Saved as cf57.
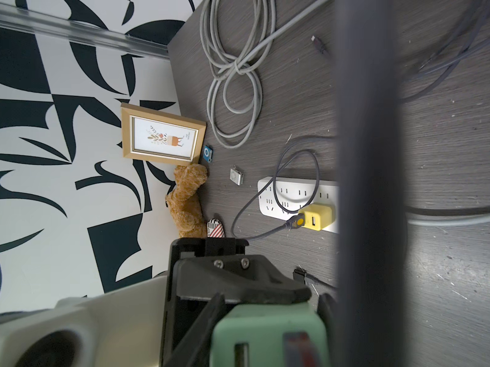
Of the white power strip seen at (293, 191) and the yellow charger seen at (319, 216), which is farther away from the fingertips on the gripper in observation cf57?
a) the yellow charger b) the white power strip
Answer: b
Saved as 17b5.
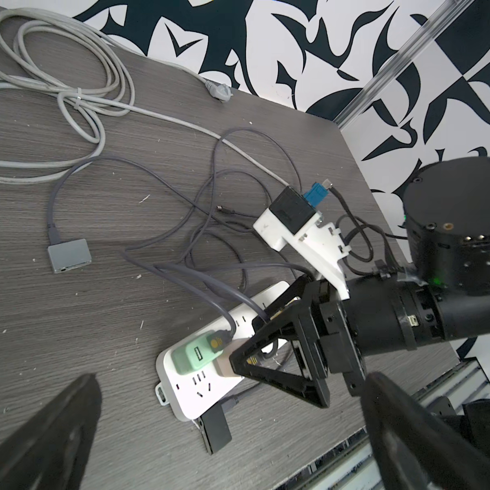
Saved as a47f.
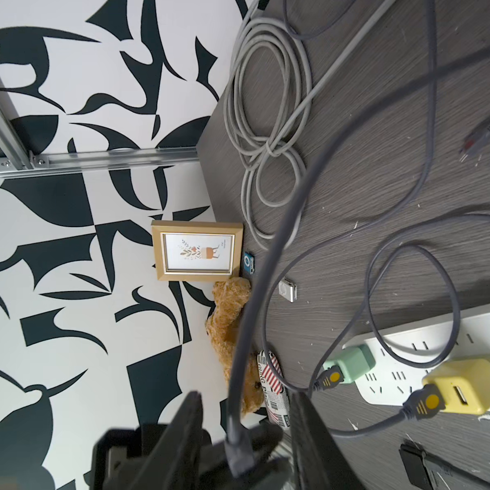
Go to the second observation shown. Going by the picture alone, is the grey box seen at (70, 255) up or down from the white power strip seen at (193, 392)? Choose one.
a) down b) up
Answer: b
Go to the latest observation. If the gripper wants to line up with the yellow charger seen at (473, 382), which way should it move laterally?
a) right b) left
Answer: a
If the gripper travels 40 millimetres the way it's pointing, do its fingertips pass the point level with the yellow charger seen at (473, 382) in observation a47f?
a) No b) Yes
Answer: a
